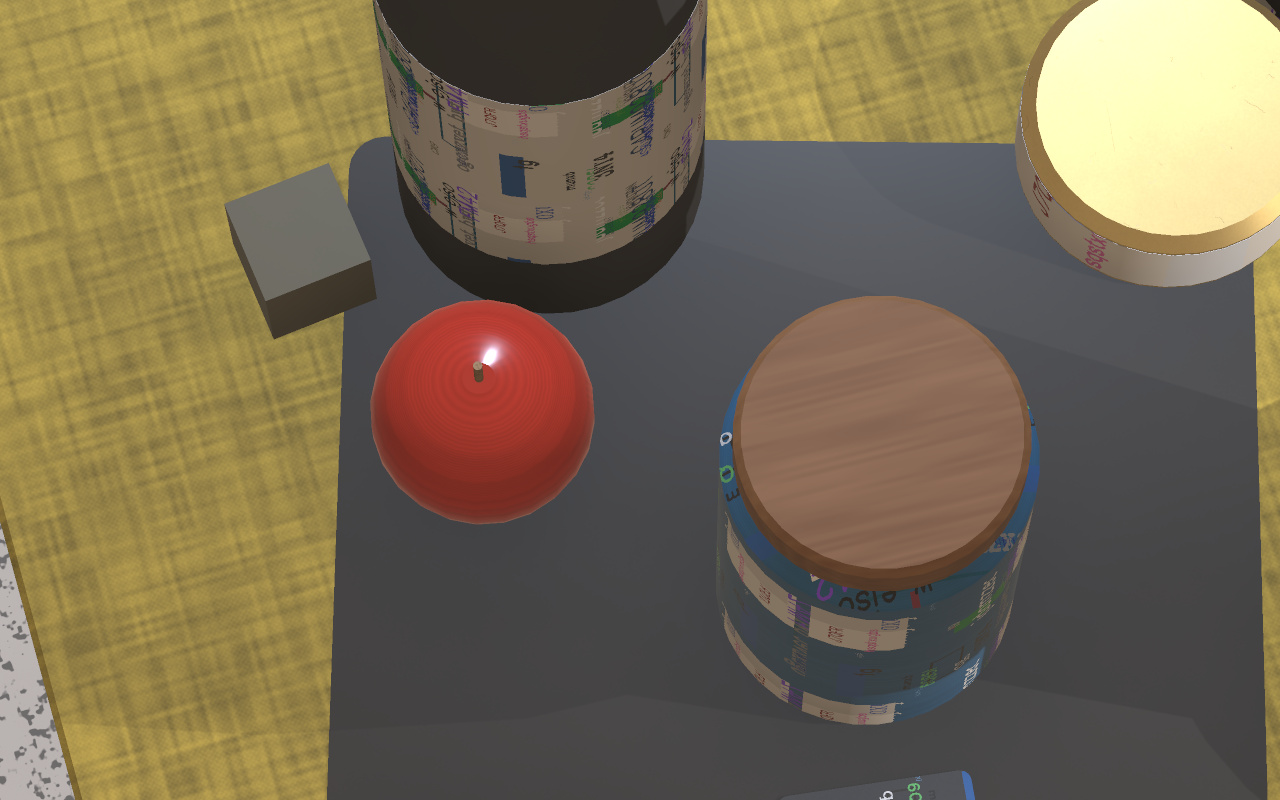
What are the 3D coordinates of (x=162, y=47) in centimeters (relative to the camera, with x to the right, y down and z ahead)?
(-13.8, -10.2, 148.2)

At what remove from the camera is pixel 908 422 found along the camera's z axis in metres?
1.30

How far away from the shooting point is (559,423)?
1393 mm

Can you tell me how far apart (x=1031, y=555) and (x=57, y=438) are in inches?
10.87

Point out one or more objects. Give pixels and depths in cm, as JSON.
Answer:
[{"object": "cube", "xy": [301, 251], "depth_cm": 142.7}]

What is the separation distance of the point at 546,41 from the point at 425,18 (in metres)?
0.03

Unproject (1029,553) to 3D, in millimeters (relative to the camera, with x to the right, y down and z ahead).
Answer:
(109, 43, 1430)

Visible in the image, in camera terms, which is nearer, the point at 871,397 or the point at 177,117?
the point at 871,397

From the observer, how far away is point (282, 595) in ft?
4.68

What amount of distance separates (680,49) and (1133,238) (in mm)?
169

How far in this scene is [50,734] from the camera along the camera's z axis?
6.954 ft

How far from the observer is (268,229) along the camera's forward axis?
1429 millimetres

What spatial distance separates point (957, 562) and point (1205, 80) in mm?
211

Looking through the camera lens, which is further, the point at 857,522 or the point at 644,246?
the point at 644,246

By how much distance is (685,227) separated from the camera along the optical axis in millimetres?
1453

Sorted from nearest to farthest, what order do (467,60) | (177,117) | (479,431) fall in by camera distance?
1. (467,60)
2. (479,431)
3. (177,117)

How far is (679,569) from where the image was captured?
1.43 metres

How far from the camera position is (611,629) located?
1423 mm
